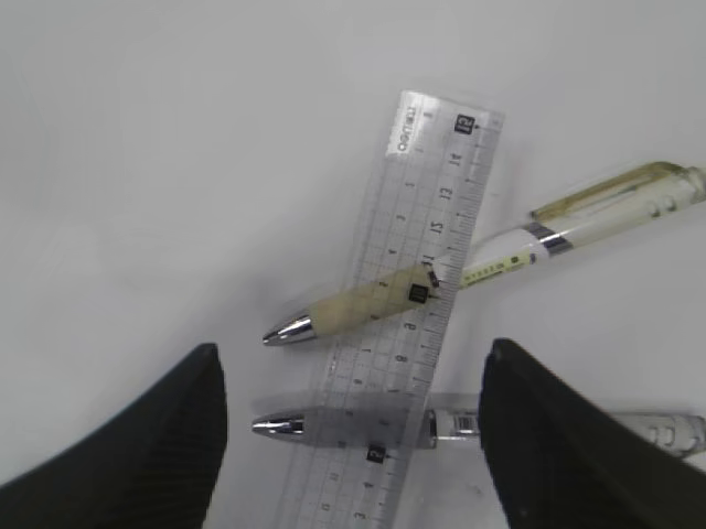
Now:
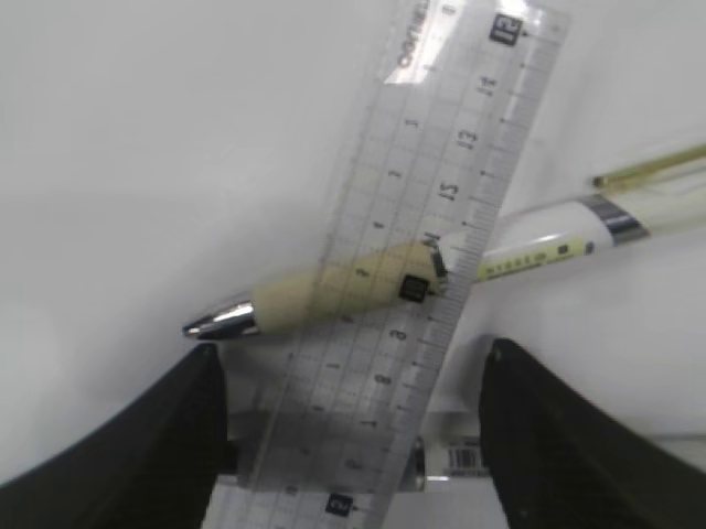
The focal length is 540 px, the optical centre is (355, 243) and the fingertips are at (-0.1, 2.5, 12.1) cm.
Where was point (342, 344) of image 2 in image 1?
[372, 335]
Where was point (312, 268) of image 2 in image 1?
[349, 282]
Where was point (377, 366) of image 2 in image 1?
[397, 349]
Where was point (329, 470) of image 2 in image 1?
[367, 427]
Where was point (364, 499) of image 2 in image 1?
[393, 449]
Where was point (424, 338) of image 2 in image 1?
[428, 328]
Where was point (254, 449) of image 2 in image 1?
[314, 414]
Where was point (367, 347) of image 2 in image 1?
[389, 336]
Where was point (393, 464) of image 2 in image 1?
[412, 420]
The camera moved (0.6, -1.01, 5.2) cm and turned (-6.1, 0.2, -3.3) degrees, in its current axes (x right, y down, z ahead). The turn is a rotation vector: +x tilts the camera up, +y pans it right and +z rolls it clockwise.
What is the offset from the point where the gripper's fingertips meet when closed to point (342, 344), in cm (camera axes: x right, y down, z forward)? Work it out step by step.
Same point in image 1: (372, 335)
Lens distortion: small
With the camera's turn undone = (372, 335) rotated by (6.1, -0.2, 3.3) degrees = (366, 277)
Parallax in y = 277 − 344 = -67 px
Pixels from centre = 277 − 243 = 34 px
Depth = (focal length × move down − pixels from centre × move ahead) / parallax = (540 × (-1.01) − 34 × 5.2) / (-67) = (-545.4 − 176.8) / (-67) = -722.2 / (-67) = 10.8 cm
Right of the camera = (x − centre x) × depth / focal length = (342 − 355) × 10.8 / 540 = -0.3 cm
Down from the camera = (y − centre y) × depth / focal length = (344 − 243) × 10.8 / 540 = 2.0 cm
From the fingertips = (right, down, depth) − fingertips = (-0.3, 2.0, 10.8) − (-0.1, 2.5, 12.1) = (-0.2, -0.5, -1.3) cm
If I closed now, would that point be between the fingertips? maybe
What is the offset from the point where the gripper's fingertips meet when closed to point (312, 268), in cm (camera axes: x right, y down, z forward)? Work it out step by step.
Same point in image 1: (349, 282)
Lens distortion: small
With the camera's turn undone = (349, 282) rotated by (6.1, -0.2, 3.3) degrees = (347, 224)
Parallax in y = 224 − 268 = -44 px
Pixels from centre = 224 − 243 = -19 px
Depth = (focal length × move down − pixels from centre × move ahead) / parallax = (540 × (-1.01) − (-19) × 5.2) / (-44) = (-545.4 − (-98.8)) / (-44) = -446.6 / (-44) = 10.2 cm
Right of the camera = (x − centre x) × depth / focal length = (312 − 355) × 10.2 / 540 = -0.8 cm
Down from the camera = (y − centre y) × depth / focal length = (268 − 243) × 10.2 / 540 = 0.5 cm
From the fingertips = (right, down, depth) − fingertips = (-0.8, 0.5, 10.2) − (-0.1, 2.5, 12.1) = (-0.7, -2.0, -1.9) cm
If I closed now, would that point be between the fingertips? no
